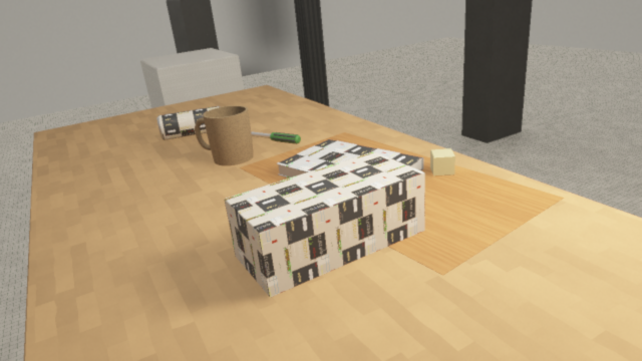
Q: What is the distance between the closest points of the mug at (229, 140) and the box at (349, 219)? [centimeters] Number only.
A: 27.9
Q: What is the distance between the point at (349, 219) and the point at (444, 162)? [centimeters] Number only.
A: 25.9
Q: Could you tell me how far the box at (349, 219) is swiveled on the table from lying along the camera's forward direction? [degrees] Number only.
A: 61
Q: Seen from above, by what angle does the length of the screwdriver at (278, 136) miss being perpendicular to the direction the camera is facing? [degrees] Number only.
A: 32
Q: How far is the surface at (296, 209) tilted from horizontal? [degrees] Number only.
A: 0
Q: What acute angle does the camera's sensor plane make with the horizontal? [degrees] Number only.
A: 66
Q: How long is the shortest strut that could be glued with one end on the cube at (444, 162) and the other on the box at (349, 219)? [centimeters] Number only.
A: 11.9
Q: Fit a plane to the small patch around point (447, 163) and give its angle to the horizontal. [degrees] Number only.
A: 90
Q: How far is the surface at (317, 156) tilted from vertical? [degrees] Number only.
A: 90
